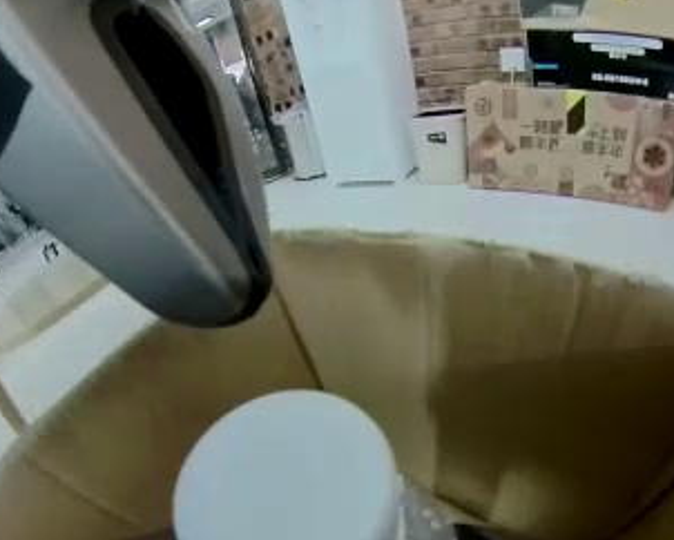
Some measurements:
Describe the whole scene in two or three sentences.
A grey, rounded gripper part with a dark slot comes in from the upper left, and a round white top sits at the bottom of the view. Behind them is a brownish-gold, curved area that looks like the inside of a container or bin. Farther back, a white surface holds a tall white object, a small white container, a patterned brown box and a black box, with a brick-patterned wall behind.
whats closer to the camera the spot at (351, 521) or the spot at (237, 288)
The spot at (351, 521).
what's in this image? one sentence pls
A close-up wrist-camera view of a grey gripper part beside a round white lid or cap, above a brownish-gold bin-like interior, with boxes on a white surface behind.
